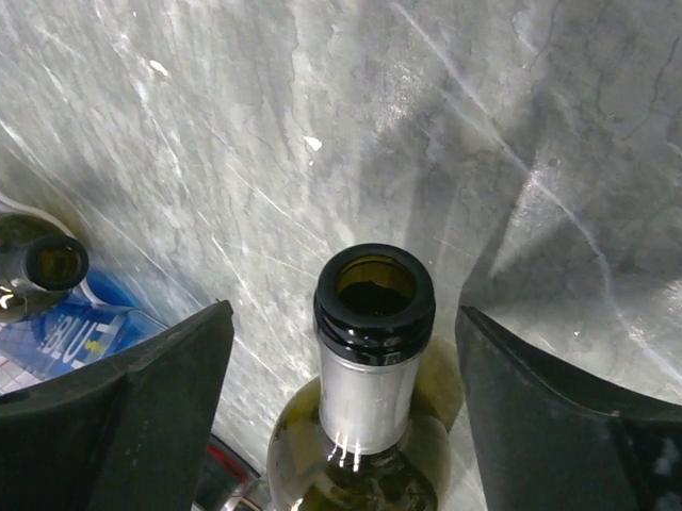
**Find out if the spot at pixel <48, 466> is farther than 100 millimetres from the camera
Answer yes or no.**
no

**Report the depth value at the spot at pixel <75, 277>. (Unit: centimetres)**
25

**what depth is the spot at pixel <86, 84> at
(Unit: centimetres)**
20

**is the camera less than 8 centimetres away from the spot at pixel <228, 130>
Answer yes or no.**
no

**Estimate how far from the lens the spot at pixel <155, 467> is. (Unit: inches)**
4

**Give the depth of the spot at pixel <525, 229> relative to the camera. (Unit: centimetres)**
12

